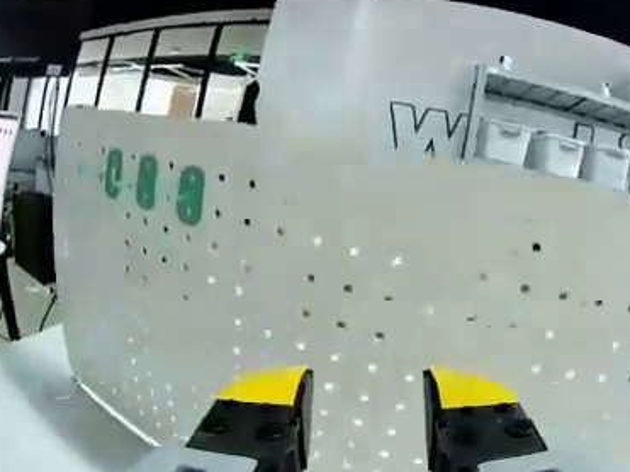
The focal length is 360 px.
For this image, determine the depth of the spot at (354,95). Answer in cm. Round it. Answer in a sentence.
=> The depth is 263 cm.
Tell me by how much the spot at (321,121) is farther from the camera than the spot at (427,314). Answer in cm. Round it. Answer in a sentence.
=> My estimate is 247 cm.
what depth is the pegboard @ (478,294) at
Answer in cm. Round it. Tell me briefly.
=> Roughly 19 cm.
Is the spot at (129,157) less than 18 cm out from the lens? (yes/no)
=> No
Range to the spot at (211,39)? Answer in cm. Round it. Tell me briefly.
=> Looks like 363 cm.
